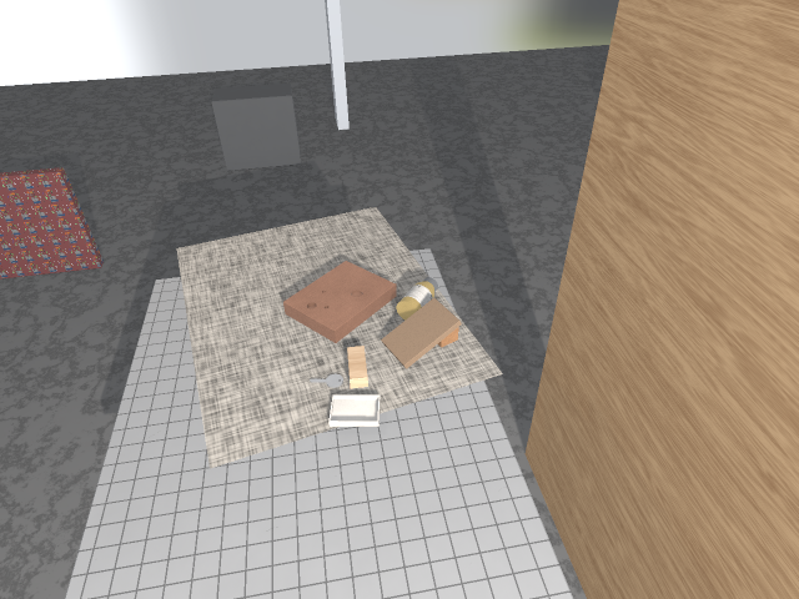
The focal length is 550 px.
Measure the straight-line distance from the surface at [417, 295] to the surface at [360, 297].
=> 10.2 cm
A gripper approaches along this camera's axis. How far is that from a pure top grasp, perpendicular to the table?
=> 51 degrees
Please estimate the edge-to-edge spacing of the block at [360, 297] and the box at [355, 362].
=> 3.8 cm
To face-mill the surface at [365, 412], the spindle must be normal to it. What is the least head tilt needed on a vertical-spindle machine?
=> 0 degrees
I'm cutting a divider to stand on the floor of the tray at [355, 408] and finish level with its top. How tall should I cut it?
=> 0.8 cm
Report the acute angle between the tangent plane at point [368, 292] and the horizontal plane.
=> 1 degree
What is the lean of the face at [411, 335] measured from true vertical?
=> 68 degrees
